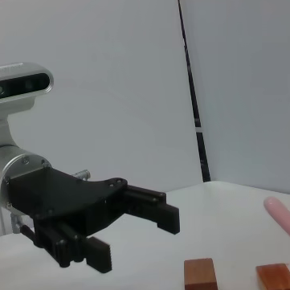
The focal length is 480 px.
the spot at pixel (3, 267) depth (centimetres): 66.6
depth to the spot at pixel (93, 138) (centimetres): 90.0
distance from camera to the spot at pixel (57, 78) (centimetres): 85.6
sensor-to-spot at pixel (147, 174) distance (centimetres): 95.7
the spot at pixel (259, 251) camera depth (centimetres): 60.1
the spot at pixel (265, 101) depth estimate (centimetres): 82.1
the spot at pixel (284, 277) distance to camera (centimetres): 48.4
